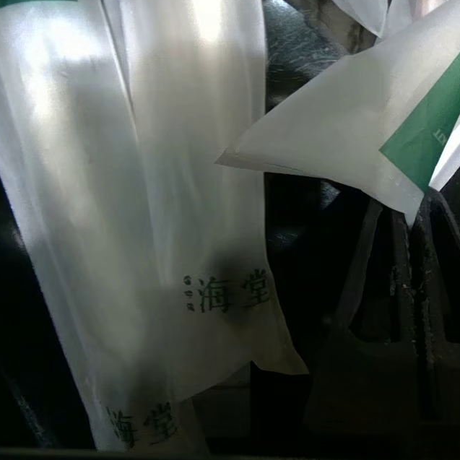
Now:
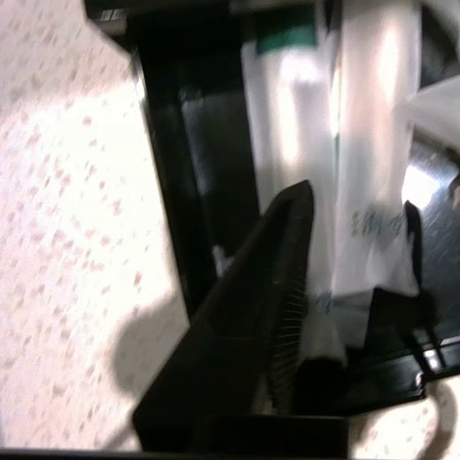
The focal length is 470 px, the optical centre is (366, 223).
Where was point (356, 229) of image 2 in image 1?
[190, 301]
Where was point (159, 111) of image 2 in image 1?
out of view
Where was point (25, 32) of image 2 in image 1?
out of view
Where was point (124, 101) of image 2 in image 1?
out of view
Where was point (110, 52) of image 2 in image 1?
out of view
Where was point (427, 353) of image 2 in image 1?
hidden
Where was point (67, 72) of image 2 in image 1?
out of view
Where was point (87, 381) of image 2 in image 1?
out of view
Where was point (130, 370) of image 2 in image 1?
out of view
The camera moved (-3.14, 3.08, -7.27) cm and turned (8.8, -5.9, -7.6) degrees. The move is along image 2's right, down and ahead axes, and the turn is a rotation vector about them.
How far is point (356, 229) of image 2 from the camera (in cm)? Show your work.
In image 1: (190, 301)
Lens distortion: small
Without the rotation = (190, 301) rotated by (-8.8, 5.9, 7.6) degrees = (225, 352)
Disparity in x = 225 − 356 = -131 px
Pixels from centre = 225 − 366 = -141 px
Depth = (focal length × move right − pixels from centre × move ahead) / disparity = (470 × (-3.14) − (-141) × (-7.27)) / (-131) = (-1475.8 − 1025.07) / (-131) = -2500.87 / (-131) = 19.1 cm
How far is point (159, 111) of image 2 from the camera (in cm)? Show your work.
In image 1: out of view, so can't triangulate
Depth by eye ≈ 18.8 cm
